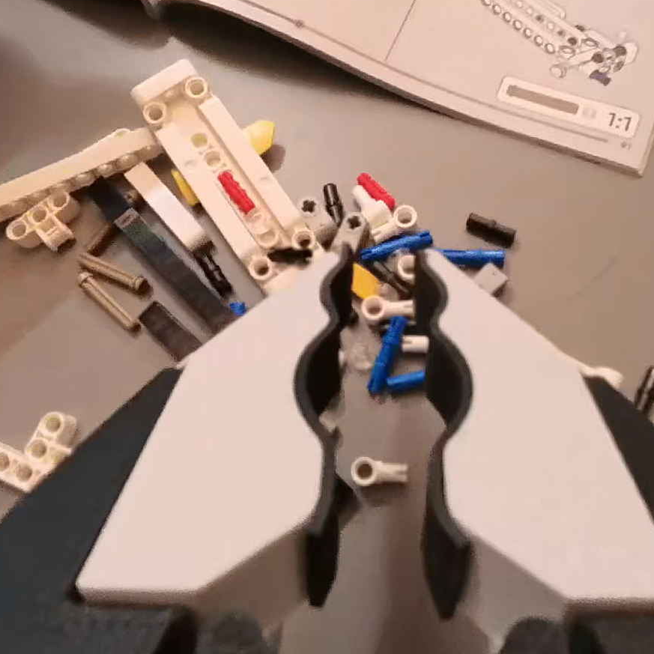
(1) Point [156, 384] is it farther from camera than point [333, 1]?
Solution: No
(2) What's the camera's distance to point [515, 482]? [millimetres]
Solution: 75 millimeters
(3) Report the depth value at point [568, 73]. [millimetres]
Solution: 202 millimeters
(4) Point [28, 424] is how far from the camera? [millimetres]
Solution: 199 millimeters
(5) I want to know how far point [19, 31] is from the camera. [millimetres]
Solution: 245 millimeters
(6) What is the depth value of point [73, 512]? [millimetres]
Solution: 76 millimeters
